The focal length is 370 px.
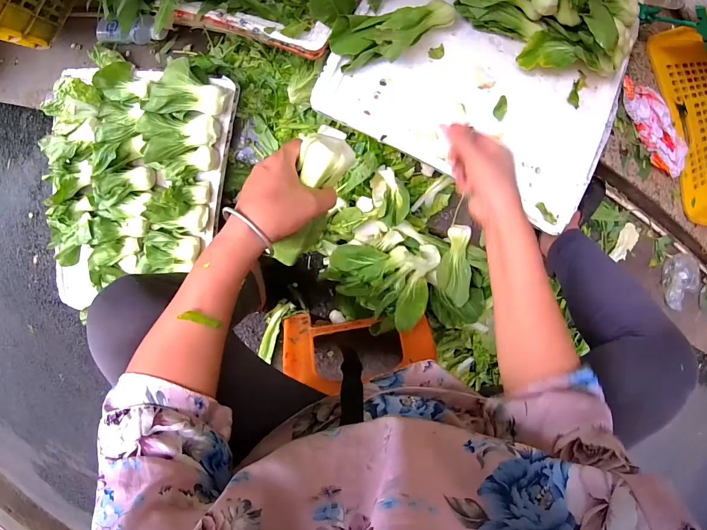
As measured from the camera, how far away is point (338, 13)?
39.2cm

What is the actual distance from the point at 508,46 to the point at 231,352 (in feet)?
1.944

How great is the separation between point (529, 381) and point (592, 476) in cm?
17.8

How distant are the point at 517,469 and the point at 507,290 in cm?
17.9

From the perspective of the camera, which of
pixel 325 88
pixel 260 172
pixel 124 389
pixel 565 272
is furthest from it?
pixel 565 272

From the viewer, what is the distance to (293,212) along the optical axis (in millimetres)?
312

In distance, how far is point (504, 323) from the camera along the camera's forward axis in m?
0.350

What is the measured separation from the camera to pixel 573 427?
23.6 cm

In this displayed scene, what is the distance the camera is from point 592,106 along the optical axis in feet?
1.556

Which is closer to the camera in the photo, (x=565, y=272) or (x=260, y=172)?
(x=260, y=172)

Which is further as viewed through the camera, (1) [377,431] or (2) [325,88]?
(2) [325,88]

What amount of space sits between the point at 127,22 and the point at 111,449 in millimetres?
686

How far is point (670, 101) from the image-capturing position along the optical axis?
1.609 ft

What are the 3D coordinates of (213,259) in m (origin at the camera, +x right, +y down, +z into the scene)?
(-0.114, -0.005, 0.287)

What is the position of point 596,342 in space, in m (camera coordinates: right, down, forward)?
(0.335, 0.106, 0.421)

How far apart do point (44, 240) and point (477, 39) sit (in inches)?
41.82

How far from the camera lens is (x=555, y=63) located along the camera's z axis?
422 millimetres

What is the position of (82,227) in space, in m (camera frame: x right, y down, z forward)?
(-0.535, -0.077, 0.581)

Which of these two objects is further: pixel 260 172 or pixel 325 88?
pixel 325 88

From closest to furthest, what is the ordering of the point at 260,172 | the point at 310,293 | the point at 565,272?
1. the point at 260,172
2. the point at 565,272
3. the point at 310,293

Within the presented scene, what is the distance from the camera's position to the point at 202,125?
1.732 ft

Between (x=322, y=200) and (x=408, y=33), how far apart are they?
253 mm

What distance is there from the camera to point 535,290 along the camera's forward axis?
1.079 ft
